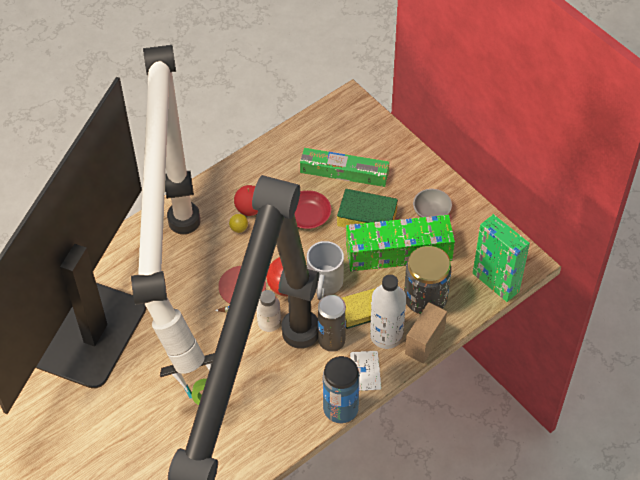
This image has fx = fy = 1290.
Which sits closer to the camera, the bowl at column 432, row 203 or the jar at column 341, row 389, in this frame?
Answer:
The jar, it seems.
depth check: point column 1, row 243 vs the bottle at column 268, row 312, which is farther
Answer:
Point column 1, row 243 is the more distant one.
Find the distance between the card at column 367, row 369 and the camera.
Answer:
About 8.3 ft.
